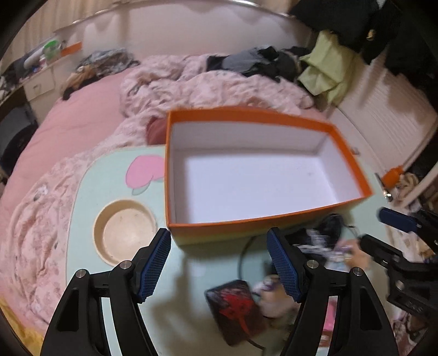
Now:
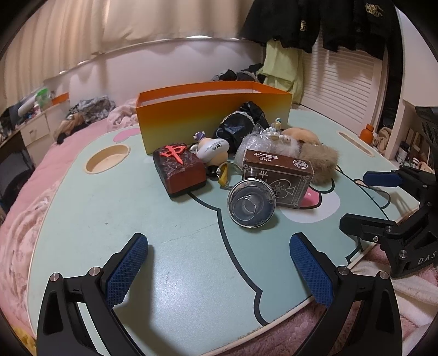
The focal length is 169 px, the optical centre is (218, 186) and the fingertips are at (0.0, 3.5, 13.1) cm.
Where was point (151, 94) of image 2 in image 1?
[188, 114]
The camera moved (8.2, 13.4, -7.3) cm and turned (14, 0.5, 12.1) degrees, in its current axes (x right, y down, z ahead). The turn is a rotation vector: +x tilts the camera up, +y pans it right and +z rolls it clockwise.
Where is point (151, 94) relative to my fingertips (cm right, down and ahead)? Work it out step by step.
In image 1: (188, 114)
Lens distortion: too large to triangulate
Estimated depth ≈ 25.7 cm
Right of the camera ≈ -12.2 cm
Down from the camera ≈ -16.7 cm
Offset = (right, down, depth) − fingertips = (-12.2, -16.7, 25.7) − (0.0, 3.5, 13.1) = (-12.2, -20.2, 12.6) cm
If I closed now, would that point be between the fingertips? no
